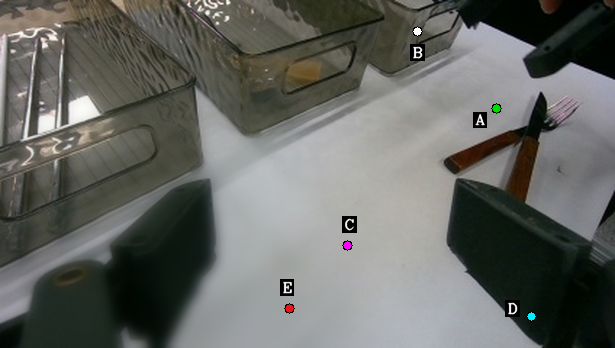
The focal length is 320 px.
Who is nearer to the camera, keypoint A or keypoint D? keypoint D
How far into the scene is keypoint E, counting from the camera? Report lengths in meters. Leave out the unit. 0.185
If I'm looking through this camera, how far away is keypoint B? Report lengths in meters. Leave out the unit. 0.336
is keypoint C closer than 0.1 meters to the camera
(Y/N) N
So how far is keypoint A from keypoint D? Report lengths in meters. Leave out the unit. 0.348
